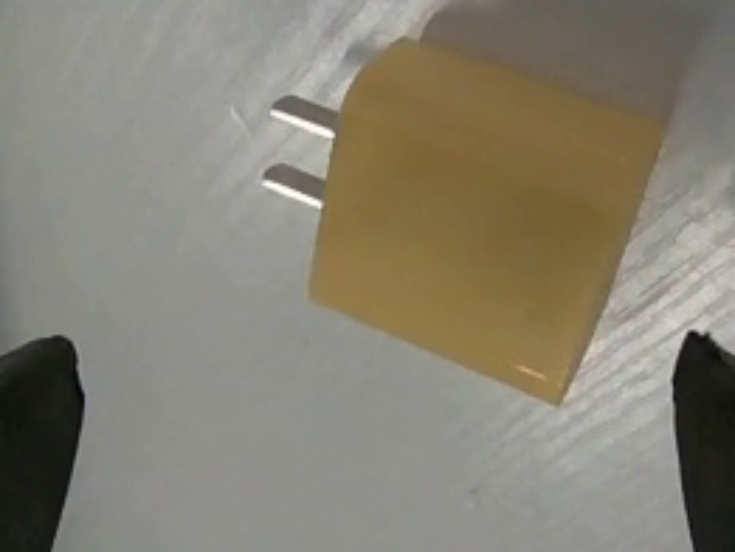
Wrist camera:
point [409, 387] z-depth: 21 cm
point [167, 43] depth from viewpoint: 19 cm
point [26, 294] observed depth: 24 cm
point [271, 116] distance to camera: 19 cm
